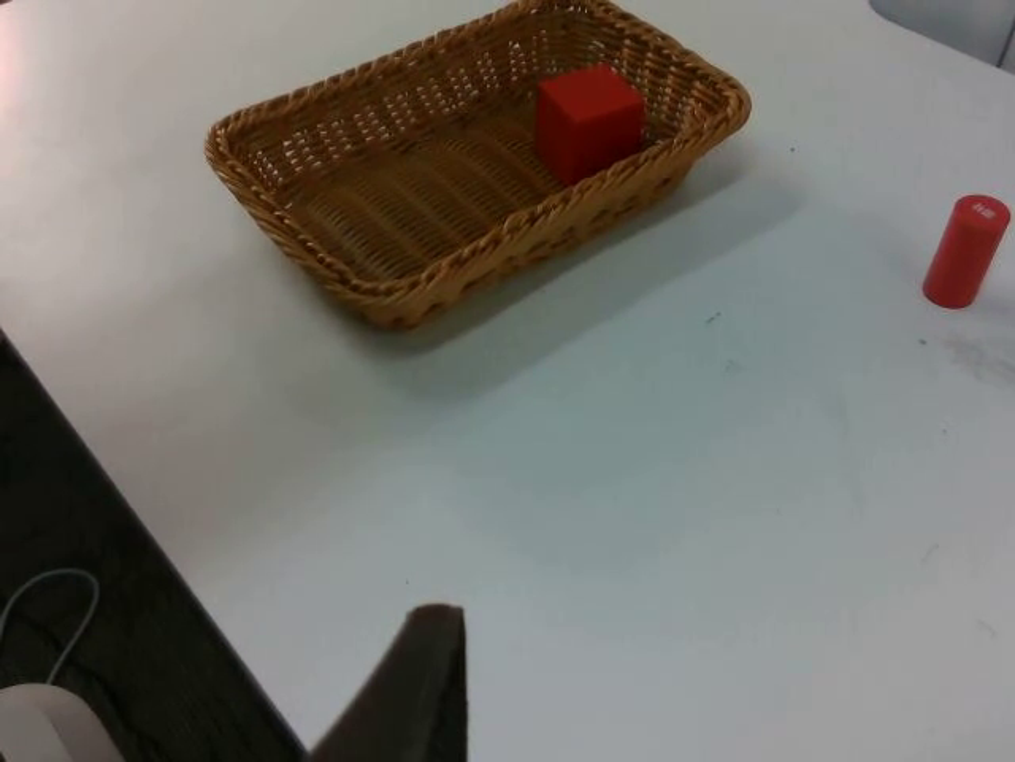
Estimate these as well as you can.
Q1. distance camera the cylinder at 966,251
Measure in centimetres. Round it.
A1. 52cm

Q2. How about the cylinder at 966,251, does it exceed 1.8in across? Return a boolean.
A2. false

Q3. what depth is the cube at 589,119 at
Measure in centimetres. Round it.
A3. 57cm

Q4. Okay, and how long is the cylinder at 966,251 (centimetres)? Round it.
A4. 7cm

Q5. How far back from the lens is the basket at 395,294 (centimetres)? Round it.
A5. 49cm

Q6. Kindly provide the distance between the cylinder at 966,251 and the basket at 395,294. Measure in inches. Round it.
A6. 12in

